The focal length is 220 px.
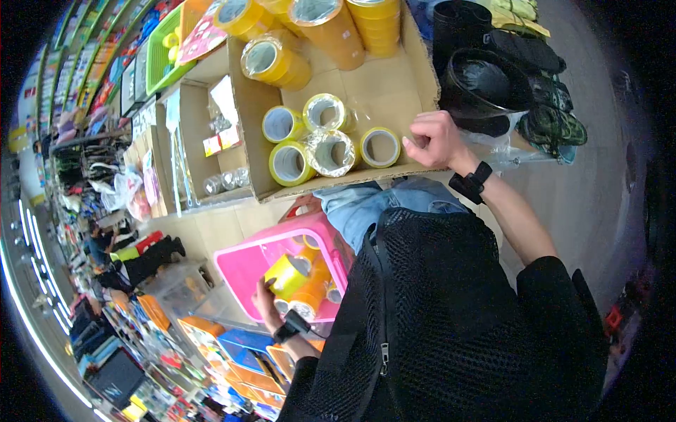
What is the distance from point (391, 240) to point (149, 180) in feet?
2.874

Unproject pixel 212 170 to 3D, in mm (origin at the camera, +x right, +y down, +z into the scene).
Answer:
(-374, -127, 618)

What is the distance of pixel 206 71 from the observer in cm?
48.0

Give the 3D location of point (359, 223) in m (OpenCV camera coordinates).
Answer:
(0.076, 0.033, 0.544)

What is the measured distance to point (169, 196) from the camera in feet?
2.262

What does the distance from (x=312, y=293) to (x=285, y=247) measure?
0.272 m

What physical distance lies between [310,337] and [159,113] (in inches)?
36.68

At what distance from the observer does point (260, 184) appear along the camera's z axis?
0.449 meters

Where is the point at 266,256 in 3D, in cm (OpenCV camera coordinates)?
(-31.7, 23.6, 105.7)

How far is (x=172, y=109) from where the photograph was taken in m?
0.614

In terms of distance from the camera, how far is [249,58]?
378 millimetres

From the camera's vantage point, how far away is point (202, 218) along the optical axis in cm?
173.5

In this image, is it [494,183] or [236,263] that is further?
[236,263]

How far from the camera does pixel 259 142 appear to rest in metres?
0.456

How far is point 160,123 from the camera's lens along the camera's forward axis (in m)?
0.610

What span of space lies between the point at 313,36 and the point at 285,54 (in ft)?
0.259

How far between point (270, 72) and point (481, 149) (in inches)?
20.55

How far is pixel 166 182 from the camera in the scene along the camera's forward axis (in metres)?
0.672

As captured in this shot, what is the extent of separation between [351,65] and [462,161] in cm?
36.9
